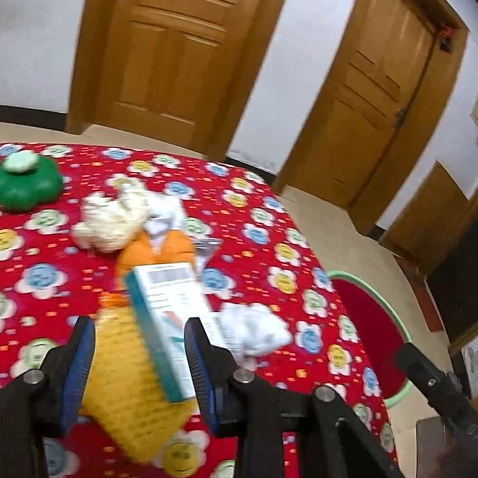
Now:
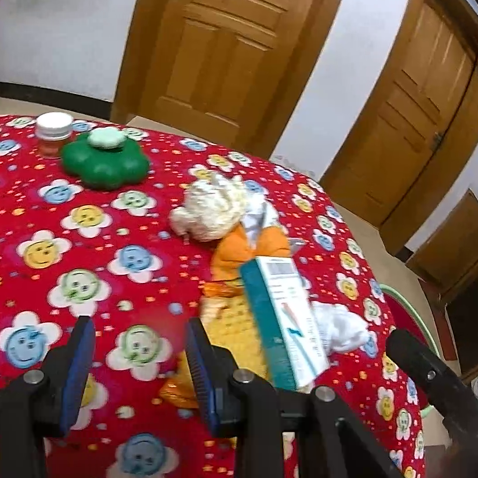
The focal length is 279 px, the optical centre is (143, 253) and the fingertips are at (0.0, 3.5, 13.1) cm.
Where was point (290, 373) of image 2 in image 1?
[175, 382]
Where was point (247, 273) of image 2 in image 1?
[129, 283]
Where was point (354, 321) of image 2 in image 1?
[265, 322]
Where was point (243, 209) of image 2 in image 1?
[143, 216]
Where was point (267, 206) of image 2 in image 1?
[176, 209]
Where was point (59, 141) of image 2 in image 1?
out of view
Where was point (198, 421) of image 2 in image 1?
[96, 427]
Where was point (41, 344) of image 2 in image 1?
out of view
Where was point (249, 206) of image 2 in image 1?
[151, 212]
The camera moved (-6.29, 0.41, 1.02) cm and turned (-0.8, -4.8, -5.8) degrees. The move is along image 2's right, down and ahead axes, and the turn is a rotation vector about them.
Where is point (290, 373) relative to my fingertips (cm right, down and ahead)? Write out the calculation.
Match in image 1: (175, 382)
Lens distortion: too large to triangulate
Depth by eye ≈ 13.5 cm
Right of the camera ≈ 8.6 cm
Down from the camera ≈ 7.0 cm
Offset = (right, down, depth) − fingertips = (8.6, 7.0, 13.5) − (0.0, 3.5, 13.1) = (8.6, 3.5, 0.4) cm
If I closed now, would that point be between the fingertips? no
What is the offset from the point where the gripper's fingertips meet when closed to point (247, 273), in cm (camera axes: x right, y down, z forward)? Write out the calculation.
Match in image 1: (129, 283)
Lens distortion: small
With the camera's turn undone = (129, 283) rotated by (0.8, 4.8, 5.8) degrees = (150, 279)
Shift in x = 150 − 247 = -97 px
Pixels from centre = 150 − 143 = 7 px
Depth = (focal length × move right − pixels from centre × move ahead) ÷ shift = (279 × (-6.29) − 7 × 1.02) ÷ (-97) = (-1754.91 − 7.14) ÷ (-97) = -1762.05 ÷ (-97) = 18.2 cm
Right of the camera ≈ 7.1 cm
Down from the camera ≈ 1.3 cm
Offset = (right, down, depth) − fingertips = (7.1, 1.3, 18.2) − (0.0, 3.5, 13.1) = (7.1, -2.2, 5.1) cm
If I closed now, would that point be between the fingertips? no
